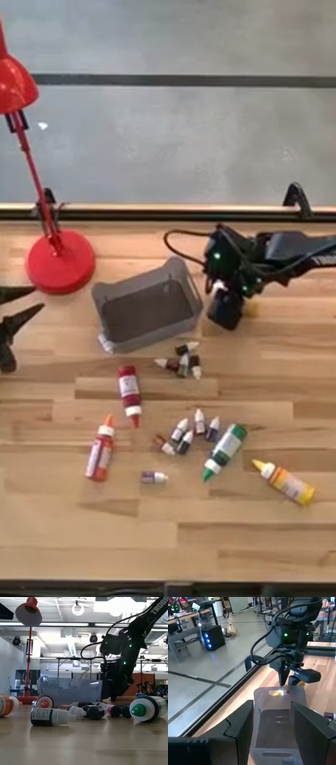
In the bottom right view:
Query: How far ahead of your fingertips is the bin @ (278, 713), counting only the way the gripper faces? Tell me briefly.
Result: About 29.7 cm, forward only.
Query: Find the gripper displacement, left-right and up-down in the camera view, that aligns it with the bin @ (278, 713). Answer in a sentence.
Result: Shift it 4.2 cm right and 18.7 cm down.
